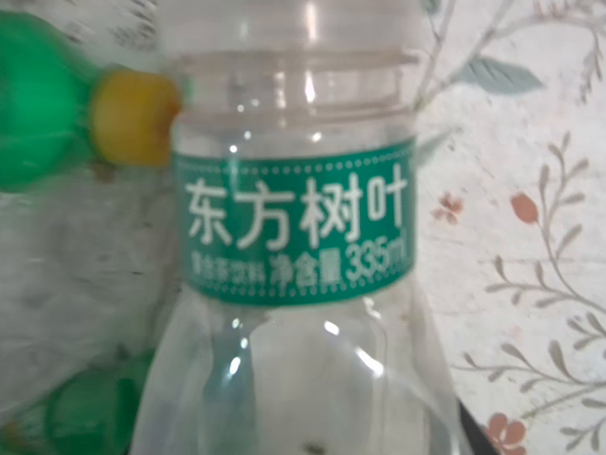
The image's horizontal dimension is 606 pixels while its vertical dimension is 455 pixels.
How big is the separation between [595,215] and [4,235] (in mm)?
244

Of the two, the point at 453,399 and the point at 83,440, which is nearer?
the point at 453,399

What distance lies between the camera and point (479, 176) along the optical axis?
16.1cm

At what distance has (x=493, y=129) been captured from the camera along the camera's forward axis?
0.514 feet

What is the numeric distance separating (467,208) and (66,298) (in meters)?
0.175

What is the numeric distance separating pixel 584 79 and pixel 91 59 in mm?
192

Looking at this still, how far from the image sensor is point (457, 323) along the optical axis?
172 millimetres

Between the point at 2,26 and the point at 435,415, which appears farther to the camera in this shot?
the point at 2,26

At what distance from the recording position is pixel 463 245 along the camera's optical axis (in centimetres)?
16.6

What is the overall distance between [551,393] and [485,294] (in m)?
0.039

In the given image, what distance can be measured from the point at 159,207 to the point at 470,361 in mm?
134

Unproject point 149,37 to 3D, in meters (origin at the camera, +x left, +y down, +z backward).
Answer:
(0.064, -0.074, -0.179)

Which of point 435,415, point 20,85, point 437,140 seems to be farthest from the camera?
point 437,140

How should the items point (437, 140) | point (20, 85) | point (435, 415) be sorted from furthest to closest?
point (437, 140), point (20, 85), point (435, 415)

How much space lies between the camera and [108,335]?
0.676 ft

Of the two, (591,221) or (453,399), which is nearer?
(453,399)

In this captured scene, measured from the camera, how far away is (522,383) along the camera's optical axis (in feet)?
0.559

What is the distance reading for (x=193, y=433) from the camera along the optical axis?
79mm

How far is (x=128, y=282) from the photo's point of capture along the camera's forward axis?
0.199 meters

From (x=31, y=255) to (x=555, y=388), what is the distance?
8.69 inches

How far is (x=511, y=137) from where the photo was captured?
0.512 ft

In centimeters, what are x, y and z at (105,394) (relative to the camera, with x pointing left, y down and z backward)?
(7.0, 5.4, -16.9)

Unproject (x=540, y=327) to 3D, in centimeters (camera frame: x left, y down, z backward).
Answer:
(-8.4, 3.2, -16.5)
